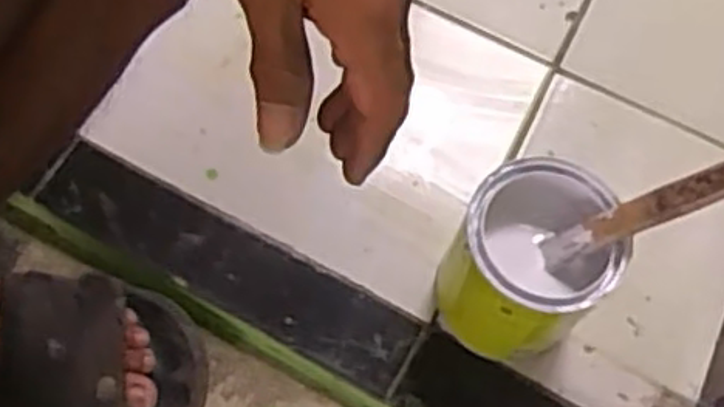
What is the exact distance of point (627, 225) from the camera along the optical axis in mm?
588

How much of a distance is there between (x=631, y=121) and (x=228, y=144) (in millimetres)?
329

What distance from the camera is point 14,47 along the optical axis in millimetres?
388

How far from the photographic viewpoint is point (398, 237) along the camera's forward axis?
715 millimetres

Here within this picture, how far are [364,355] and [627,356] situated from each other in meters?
0.20

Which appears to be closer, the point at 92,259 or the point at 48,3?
the point at 48,3

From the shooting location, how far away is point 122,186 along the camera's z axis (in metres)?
0.71

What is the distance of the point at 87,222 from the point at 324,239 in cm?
17.8

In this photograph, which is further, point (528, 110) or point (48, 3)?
point (528, 110)

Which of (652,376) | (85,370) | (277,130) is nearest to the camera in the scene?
(277,130)

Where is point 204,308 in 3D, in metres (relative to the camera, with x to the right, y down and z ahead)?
(-0.115, 0.077, 0.687)

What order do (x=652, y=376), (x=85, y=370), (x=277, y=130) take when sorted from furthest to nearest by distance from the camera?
1. (x=652, y=376)
2. (x=85, y=370)
3. (x=277, y=130)

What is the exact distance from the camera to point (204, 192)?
71.7cm

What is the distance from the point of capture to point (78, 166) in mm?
715

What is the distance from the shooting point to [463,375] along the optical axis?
0.68 m

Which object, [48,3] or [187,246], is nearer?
[48,3]

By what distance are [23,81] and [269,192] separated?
0.33 meters

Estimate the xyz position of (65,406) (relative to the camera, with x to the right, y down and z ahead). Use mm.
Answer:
(-195, 133, 619)

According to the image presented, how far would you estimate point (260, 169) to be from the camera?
0.73 metres

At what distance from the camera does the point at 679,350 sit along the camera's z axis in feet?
2.34

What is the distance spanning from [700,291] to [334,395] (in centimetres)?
29.5

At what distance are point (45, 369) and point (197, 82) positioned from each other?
260 millimetres

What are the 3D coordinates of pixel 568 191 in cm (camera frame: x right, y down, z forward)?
(14.1, -0.8, 64.4)
